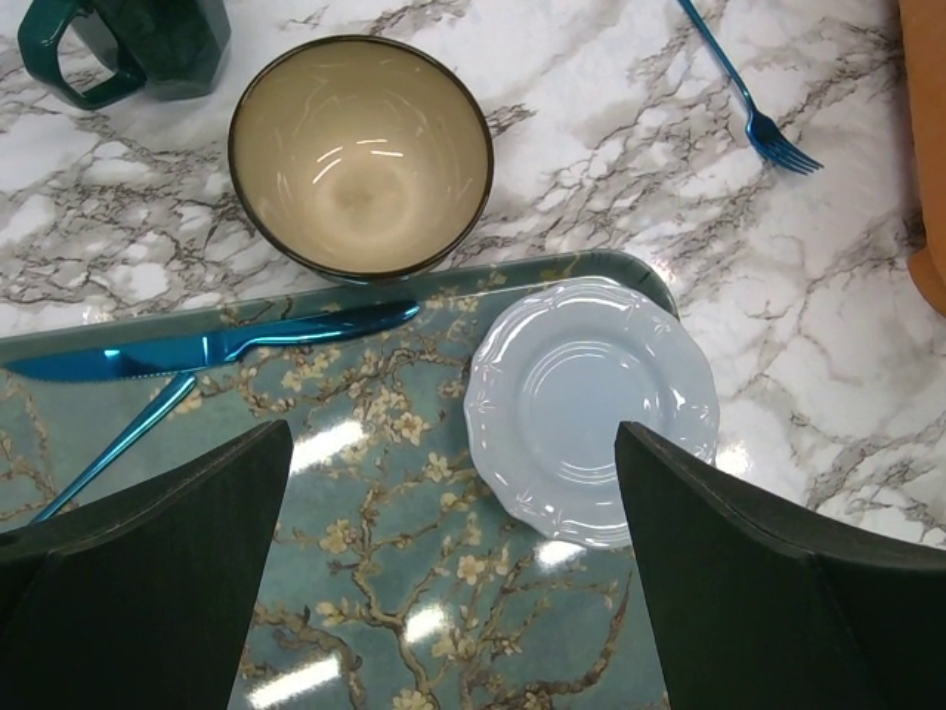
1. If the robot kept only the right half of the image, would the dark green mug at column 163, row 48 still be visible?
no
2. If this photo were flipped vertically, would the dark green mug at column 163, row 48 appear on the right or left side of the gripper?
left
